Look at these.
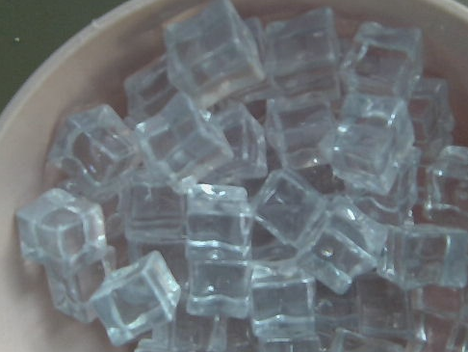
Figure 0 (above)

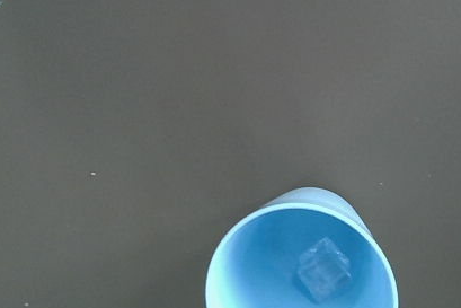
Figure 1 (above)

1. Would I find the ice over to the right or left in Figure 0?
left
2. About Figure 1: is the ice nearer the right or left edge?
right
